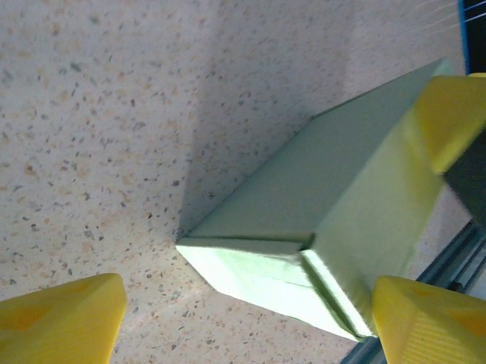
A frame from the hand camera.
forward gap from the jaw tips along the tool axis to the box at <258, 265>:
0.02m.
